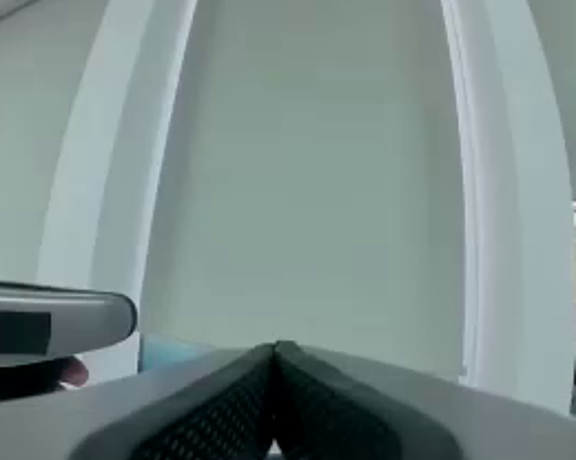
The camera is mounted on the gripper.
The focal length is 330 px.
[INFO] camera depth of the panel near 315,120: 721 millimetres
[INFO] viewer distance to point 258,91: 765 millimetres
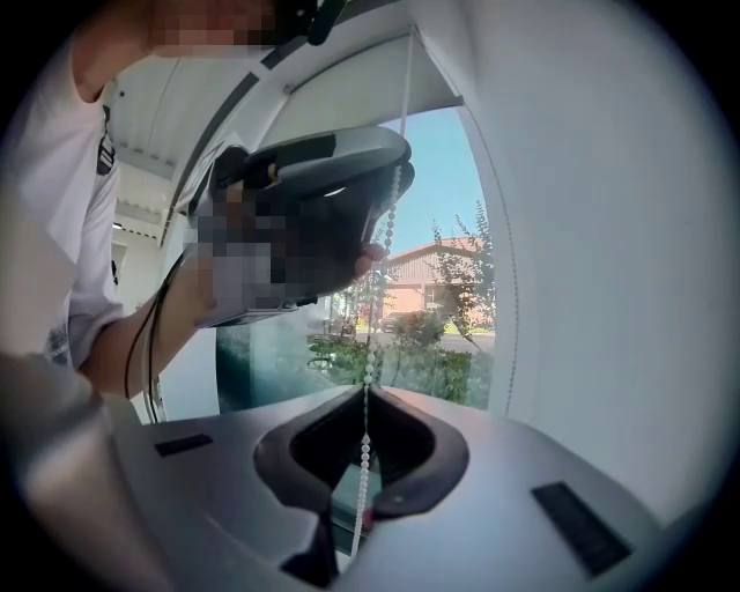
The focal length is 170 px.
[INFO] camera depth of point 289,176: 99 millimetres
[INFO] viewer distance to point 353,400: 72 millimetres
